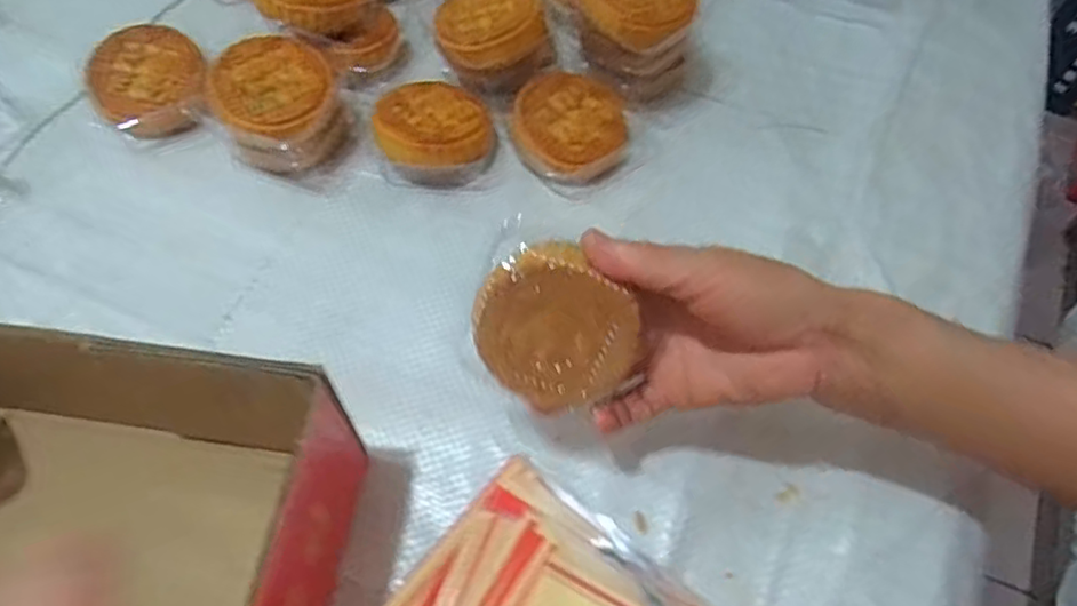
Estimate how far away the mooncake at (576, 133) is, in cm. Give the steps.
Opposite edges: (509, 126), (628, 126)
True span: about 7.9 cm
Span in the image = 628 - 509 = 119 px
Focal length: about 730 px
Depth = focal length * true span / span in the image = 730 * 7.9 / 119 = 48.5 cm
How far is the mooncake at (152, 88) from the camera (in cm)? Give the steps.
Opposite edges: (84, 79), (204, 79)
True span: about 8.2 cm
Span in the image = 204 - 84 = 120 px
Depth = focal length * true span / span in the image = 730 * 8.2 / 120 = 49.9 cm
